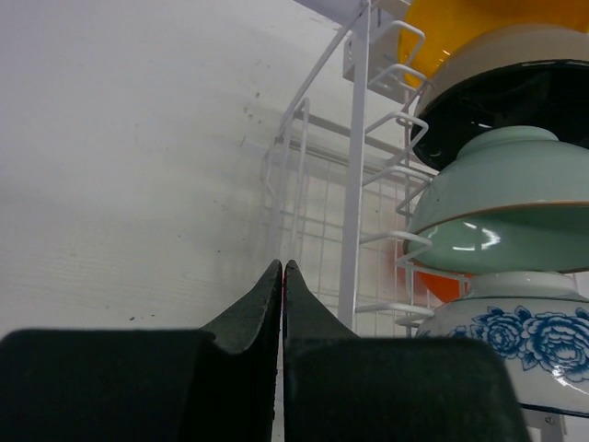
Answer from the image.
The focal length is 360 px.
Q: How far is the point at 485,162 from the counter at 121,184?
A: About 358 millimetres.
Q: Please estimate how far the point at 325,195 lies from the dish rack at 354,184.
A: About 277 millimetres.
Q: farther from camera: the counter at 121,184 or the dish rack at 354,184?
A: The counter.
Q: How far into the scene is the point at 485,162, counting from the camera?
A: About 171 millimetres.
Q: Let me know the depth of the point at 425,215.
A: About 182 millimetres.
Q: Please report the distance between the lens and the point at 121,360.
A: About 38 millimetres.
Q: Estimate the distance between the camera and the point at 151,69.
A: About 438 millimetres.
